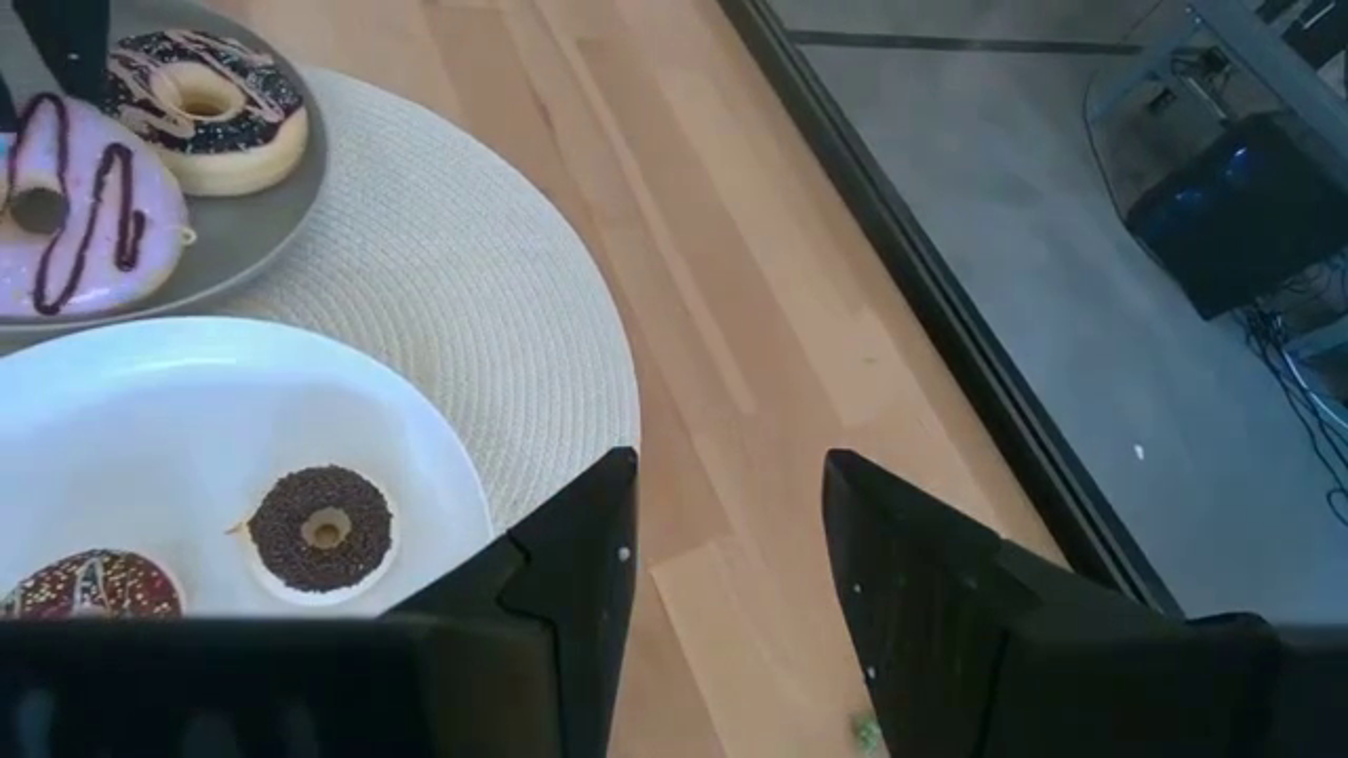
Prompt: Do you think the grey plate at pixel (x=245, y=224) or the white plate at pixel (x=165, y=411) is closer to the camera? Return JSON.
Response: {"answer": "white plate"}

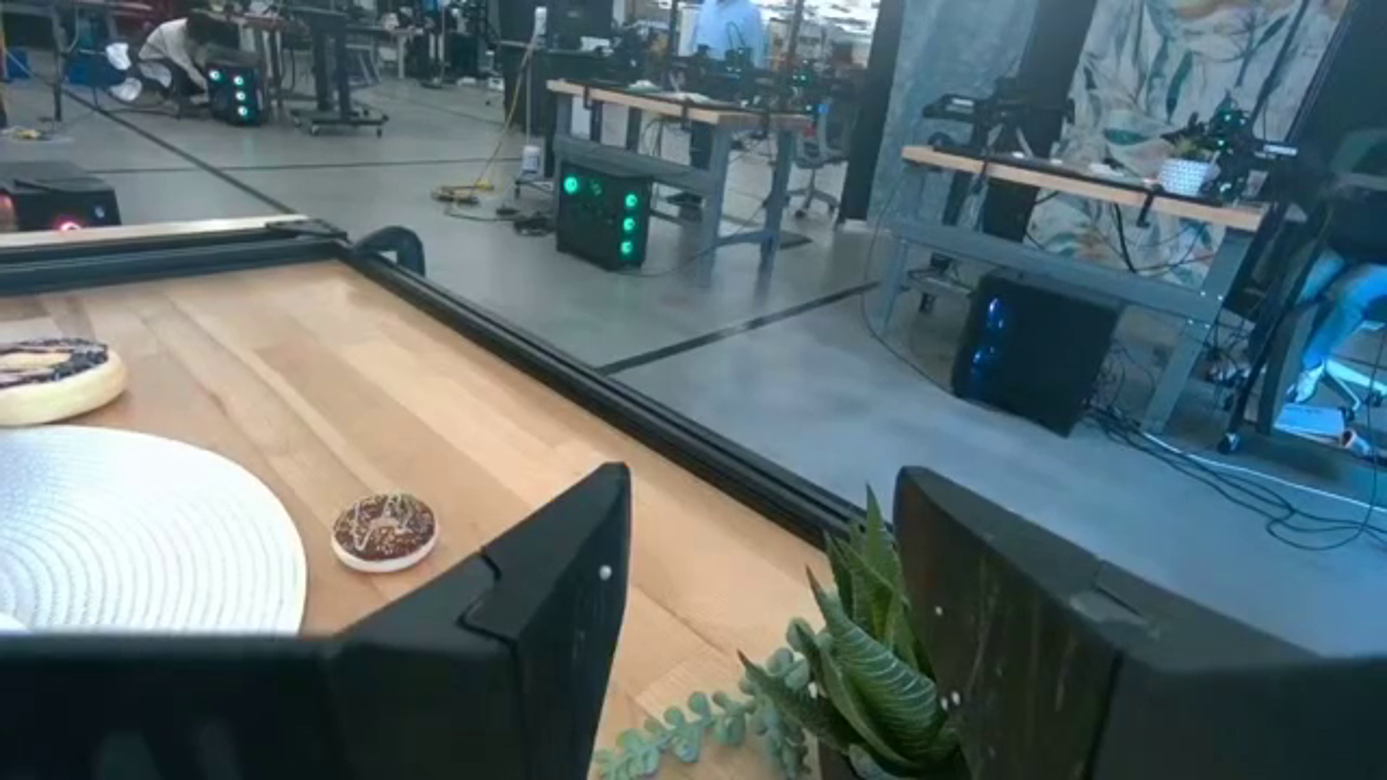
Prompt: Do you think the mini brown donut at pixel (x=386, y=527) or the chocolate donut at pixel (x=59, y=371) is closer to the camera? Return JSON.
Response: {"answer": "mini brown donut"}

